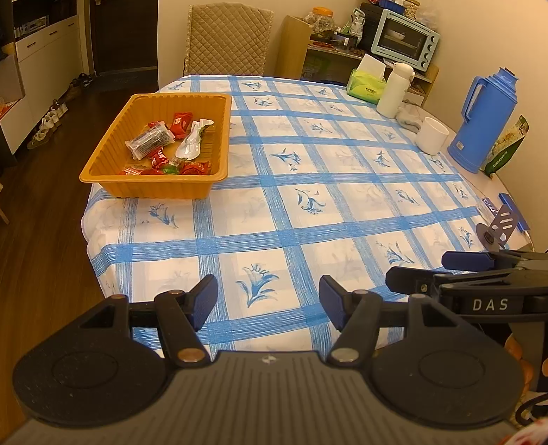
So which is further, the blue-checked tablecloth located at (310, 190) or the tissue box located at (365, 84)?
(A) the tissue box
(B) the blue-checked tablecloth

(A) the tissue box

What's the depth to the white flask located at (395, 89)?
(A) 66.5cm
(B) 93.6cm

(A) 66.5cm

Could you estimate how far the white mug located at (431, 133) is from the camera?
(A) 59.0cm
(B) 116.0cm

(A) 59.0cm

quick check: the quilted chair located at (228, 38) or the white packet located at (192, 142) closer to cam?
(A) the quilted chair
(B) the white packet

(B) the white packet

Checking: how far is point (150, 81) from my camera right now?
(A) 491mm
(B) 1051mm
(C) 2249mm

(C) 2249mm

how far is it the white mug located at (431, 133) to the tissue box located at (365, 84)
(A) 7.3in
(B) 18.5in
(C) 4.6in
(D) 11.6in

(D) 11.6in

